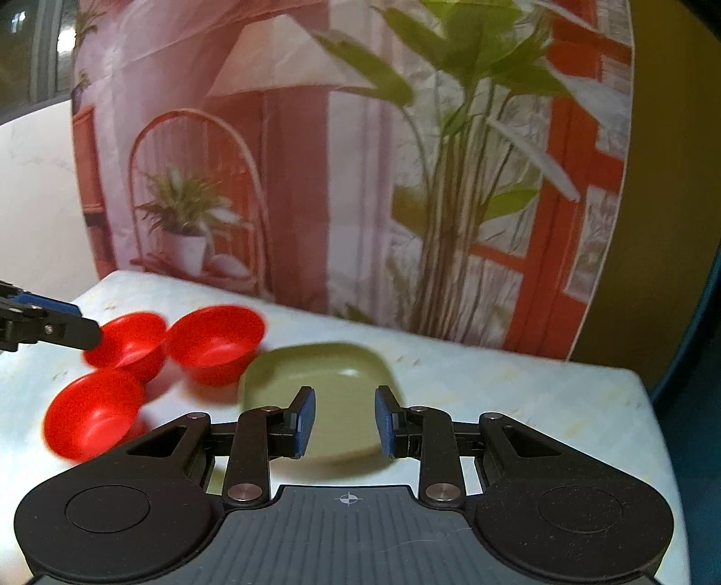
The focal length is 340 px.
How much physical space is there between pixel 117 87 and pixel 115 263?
1.602 feet

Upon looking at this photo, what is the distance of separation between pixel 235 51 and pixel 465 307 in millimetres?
528

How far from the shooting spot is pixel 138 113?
1.680ft

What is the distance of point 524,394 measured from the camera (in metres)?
0.34

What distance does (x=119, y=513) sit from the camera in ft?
0.14

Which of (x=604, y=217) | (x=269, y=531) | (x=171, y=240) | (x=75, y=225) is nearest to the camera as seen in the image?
(x=269, y=531)

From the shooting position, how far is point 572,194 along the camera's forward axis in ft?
1.05

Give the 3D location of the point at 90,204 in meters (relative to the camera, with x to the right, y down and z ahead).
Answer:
(-0.731, -0.316, 0.718)

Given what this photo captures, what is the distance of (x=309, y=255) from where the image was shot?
0.53m

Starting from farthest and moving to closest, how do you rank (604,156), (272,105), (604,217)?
1. (272,105)
2. (604,217)
3. (604,156)

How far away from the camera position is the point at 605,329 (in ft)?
1.24

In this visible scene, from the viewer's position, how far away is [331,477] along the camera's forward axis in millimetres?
258

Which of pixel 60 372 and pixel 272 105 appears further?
pixel 272 105

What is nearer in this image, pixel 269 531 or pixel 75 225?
pixel 269 531

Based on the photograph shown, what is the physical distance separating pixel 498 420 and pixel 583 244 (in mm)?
381

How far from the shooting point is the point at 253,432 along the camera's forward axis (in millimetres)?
81

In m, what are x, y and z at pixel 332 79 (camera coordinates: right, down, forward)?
(-0.018, -0.312, 0.369)

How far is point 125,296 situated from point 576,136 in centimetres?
73.3

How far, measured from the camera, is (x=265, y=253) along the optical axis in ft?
1.85

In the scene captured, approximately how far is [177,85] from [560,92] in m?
0.61

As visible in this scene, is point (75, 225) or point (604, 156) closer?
point (604, 156)

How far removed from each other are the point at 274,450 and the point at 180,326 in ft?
1.06

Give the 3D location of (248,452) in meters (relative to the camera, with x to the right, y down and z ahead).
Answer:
(-0.022, 0.032, 0.071)
